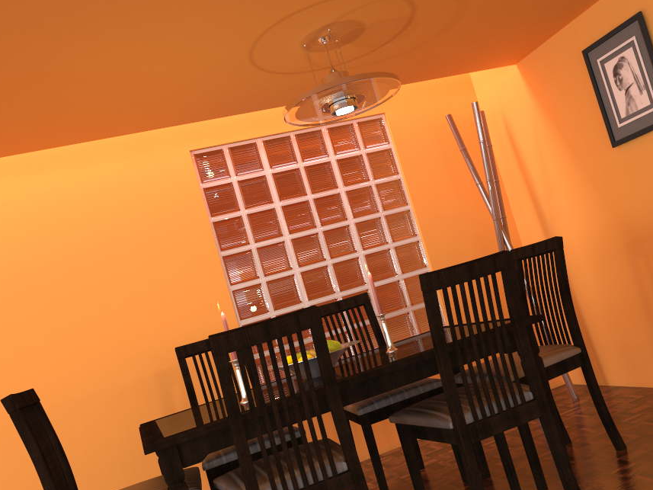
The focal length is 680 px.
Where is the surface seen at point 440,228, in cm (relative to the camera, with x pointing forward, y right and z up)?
(368, 62, 9)

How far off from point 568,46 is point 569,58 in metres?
0.05

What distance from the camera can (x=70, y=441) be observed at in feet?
9.81

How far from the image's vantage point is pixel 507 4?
8.60 ft

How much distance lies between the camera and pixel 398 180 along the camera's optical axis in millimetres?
3672

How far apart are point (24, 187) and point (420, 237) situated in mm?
1975

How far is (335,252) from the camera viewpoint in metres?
3.51

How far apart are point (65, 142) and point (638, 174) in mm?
2402

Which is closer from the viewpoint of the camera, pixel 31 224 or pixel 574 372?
pixel 31 224

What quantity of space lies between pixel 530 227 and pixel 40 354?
256cm

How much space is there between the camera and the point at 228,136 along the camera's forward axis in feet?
11.3

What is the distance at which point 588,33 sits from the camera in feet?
9.76

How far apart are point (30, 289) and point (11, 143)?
750 mm

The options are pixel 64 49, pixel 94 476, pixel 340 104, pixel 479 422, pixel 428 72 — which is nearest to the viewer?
pixel 479 422

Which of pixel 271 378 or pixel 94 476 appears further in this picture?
pixel 271 378

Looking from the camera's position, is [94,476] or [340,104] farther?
[94,476]

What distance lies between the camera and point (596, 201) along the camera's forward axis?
3.17m

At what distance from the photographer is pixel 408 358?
6.47ft

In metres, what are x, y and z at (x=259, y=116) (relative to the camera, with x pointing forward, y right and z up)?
(3.49, -0.34, 0.66)

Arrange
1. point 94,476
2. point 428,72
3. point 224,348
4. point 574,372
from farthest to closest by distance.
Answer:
1. point 574,372
2. point 428,72
3. point 94,476
4. point 224,348

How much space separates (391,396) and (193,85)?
4.49ft

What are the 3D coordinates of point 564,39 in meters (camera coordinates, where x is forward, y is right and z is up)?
(3.12, 1.10, 0.95)

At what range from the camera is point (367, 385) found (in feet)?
6.44
